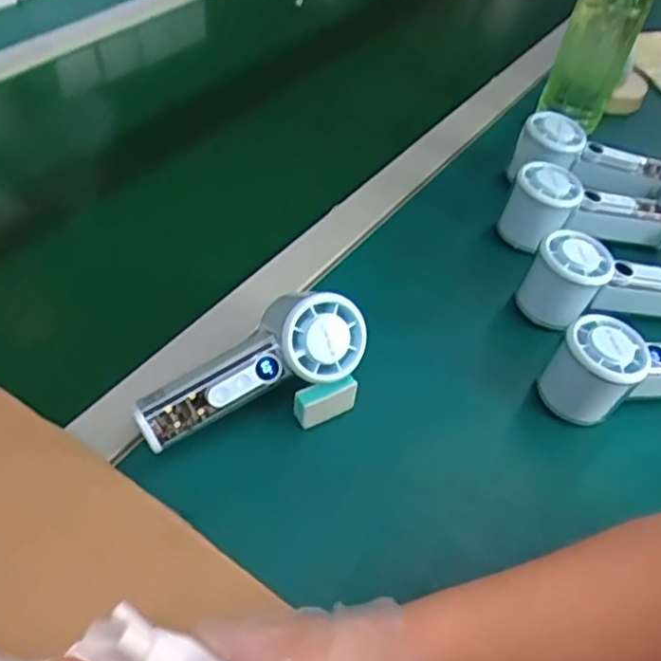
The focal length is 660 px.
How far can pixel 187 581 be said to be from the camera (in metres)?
0.36

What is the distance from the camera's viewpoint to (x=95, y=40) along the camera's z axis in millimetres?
956

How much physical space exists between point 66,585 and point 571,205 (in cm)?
45.3

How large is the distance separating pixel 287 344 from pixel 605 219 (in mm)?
323

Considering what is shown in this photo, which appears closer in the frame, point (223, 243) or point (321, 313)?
point (321, 313)

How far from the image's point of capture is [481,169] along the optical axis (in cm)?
62.2

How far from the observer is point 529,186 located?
532 millimetres

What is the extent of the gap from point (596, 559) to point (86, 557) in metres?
0.28

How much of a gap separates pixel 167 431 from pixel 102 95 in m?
0.93

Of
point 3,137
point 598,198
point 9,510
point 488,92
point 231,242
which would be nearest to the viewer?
point 9,510

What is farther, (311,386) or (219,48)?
(219,48)

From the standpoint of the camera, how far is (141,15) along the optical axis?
1.00 meters

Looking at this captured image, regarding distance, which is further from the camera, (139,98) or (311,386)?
(139,98)

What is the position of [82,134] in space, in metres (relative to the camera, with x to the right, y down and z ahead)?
(-0.448, -0.353, 1.200)

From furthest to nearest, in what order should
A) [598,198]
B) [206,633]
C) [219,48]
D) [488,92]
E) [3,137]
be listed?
[3,137], [219,48], [488,92], [598,198], [206,633]

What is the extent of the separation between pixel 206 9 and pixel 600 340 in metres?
0.88

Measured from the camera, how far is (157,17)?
1.02 m

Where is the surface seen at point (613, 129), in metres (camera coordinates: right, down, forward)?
(0.331, -0.235, 0.776)

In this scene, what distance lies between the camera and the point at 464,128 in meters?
0.74

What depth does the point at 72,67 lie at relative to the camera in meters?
0.95

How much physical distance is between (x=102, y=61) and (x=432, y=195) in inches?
25.85

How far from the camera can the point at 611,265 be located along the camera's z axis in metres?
0.49

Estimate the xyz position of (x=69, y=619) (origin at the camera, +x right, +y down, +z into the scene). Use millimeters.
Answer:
(-144, 160, 361)
